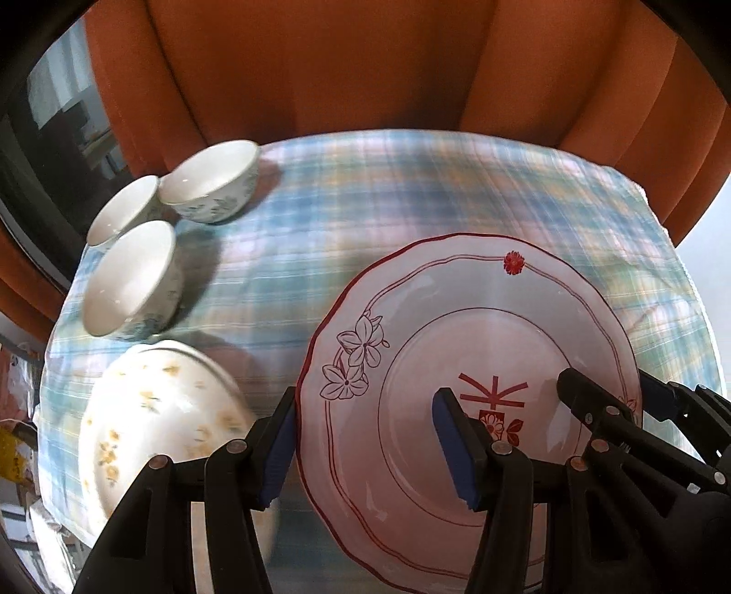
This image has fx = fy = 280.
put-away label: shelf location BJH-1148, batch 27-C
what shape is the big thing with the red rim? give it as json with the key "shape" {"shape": "round"}
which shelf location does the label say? BJH-1148
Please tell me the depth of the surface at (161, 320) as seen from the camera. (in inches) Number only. 7.5
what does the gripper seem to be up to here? picking up or placing a plate
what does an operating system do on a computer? it manages the hardware and lets other programs run.
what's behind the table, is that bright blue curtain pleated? the curtain is rusty orange, not blue
